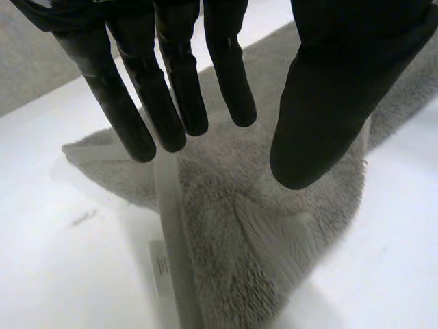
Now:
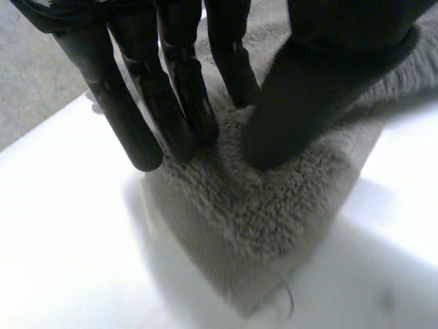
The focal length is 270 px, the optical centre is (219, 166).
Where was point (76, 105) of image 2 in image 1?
[63, 92]
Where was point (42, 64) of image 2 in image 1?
[41, 55]
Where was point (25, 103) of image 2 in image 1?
[25, 83]
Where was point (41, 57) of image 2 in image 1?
[41, 51]
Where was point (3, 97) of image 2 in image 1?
[9, 76]
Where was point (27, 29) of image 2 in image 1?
[33, 29]
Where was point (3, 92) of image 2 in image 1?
[9, 72]
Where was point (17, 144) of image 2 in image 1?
[15, 114]
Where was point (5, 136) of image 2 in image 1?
[6, 105]
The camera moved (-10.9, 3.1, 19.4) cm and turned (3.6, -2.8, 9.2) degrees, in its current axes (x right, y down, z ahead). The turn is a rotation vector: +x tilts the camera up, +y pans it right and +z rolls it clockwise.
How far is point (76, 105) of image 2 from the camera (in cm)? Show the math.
Same point in image 1: (63, 92)
Lens distortion: small
Corrected for the turn = (63, 92) rotated by (-3.6, 2.8, -9.2) degrees = (74, 135)
Shift in y = 135 − 105 = 30 px
Pixels from centre = 135 − 166 = -31 px
Depth = (focal length × move down − pixels from centre × move ahead) / shift = (270 × 3.1 − (-31) × 19.4) / 30 = (837 − (-601.4)) / 30 = 1438.4 / 30 = 47.9 cm
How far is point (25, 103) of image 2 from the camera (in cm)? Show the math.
Same point in image 1: (25, 83)
Lens distortion: small
Corrected for the turn = (25, 83) rotated by (-3.6, 2.8, -9.2) degrees = (38, 133)
Shift in y = 133 − 103 = 30 px
Pixels from centre = 133 − 166 = -33 px
Depth = (focal length × move down − pixels from centre × move ahead) / shift = (270 × 3.1 − (-33) × 19.4) / 30 = (837 − (-640.2)) / 30 = 1477.2 / 30 = 49.2 cm
